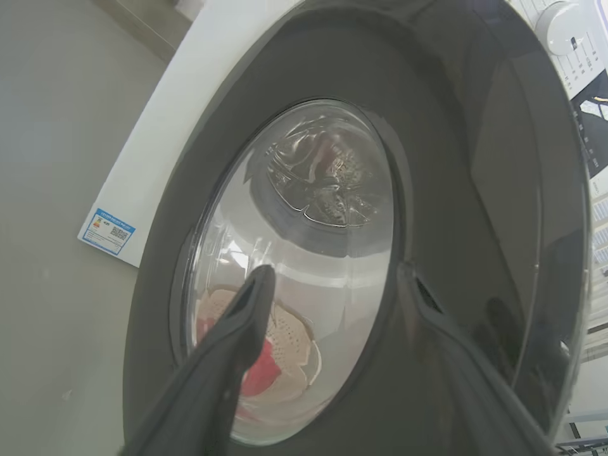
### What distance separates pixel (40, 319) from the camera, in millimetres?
548 millimetres

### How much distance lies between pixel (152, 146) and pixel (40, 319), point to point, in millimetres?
358 millimetres

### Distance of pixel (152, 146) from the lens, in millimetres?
471 millimetres

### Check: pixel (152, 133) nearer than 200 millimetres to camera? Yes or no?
no

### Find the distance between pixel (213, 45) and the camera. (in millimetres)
379 millimetres

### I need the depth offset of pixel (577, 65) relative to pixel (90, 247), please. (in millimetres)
-296 millimetres

